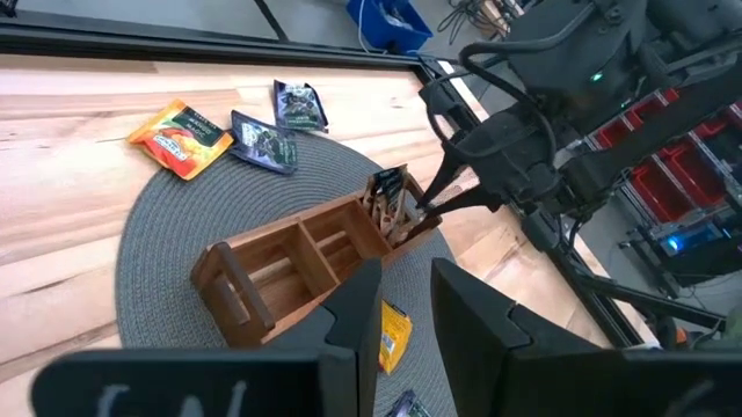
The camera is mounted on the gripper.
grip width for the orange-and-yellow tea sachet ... 6 cm.
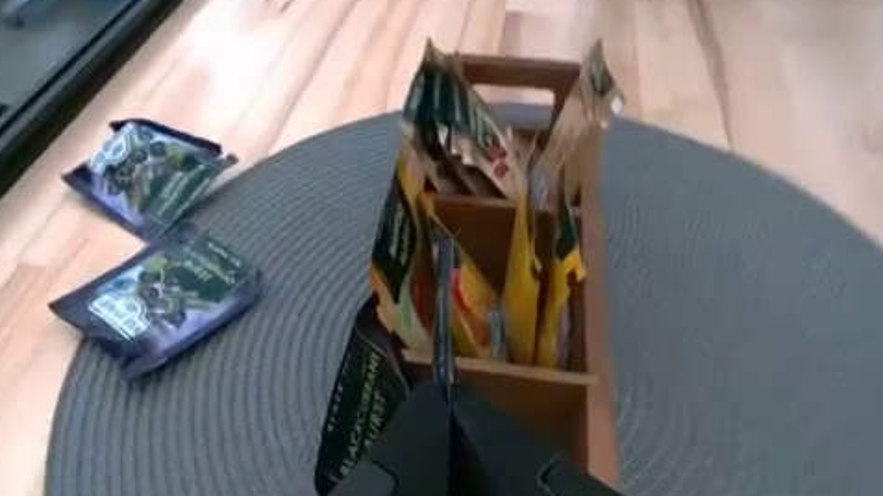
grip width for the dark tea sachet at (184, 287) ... 7 cm.
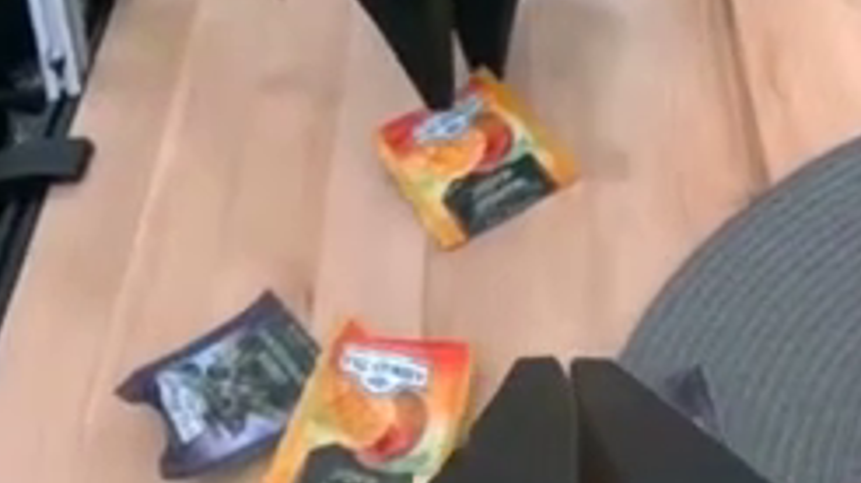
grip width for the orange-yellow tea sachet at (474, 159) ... 6 cm.
